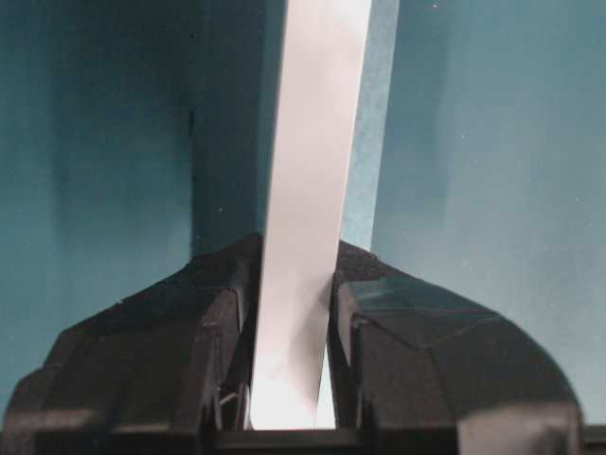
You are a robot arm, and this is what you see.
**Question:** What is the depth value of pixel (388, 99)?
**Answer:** ~15.2 cm.

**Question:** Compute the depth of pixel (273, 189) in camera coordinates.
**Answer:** ~11.1 cm.

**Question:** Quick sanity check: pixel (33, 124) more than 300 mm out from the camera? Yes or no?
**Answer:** No.

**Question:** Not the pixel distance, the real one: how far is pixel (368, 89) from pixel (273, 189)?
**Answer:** ~5.2 cm.

